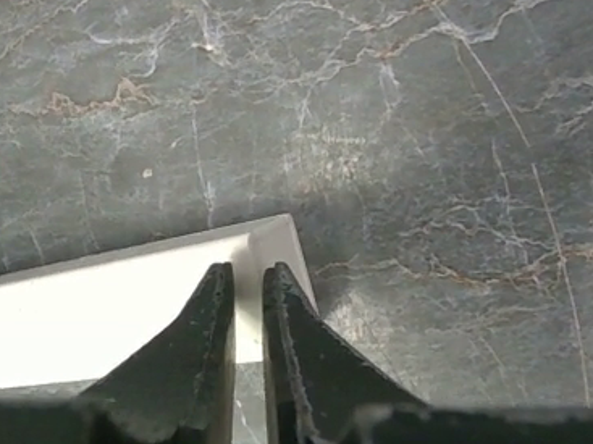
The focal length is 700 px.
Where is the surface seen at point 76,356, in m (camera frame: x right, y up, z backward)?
(-0.057, -0.035, -0.180)

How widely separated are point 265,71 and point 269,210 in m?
0.03

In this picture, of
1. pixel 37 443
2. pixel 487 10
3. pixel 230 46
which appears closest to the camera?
pixel 37 443

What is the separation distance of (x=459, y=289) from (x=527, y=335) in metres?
0.02

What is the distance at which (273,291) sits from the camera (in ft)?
0.43

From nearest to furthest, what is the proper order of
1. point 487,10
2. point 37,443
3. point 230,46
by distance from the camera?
1. point 37,443
2. point 487,10
3. point 230,46

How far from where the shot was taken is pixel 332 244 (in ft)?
0.55

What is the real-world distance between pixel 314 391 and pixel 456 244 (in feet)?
0.27

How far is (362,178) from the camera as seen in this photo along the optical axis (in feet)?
0.53

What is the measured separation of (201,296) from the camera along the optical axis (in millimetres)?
122

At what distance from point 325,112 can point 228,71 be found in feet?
0.09

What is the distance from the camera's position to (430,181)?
15.7 centimetres

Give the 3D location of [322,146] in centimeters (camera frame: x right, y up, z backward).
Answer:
(0.6, 1.8, -16.5)

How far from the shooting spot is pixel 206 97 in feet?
0.57

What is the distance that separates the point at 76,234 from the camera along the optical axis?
7.84 inches

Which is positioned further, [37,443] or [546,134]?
[546,134]

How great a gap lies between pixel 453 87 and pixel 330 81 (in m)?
0.03

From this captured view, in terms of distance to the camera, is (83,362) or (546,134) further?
(83,362)

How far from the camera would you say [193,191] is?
181mm

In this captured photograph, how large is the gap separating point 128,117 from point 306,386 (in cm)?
11.9

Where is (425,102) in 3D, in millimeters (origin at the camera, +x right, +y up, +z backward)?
(28, 26, -153)

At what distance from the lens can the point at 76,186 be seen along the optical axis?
19.5 centimetres

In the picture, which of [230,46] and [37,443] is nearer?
[37,443]
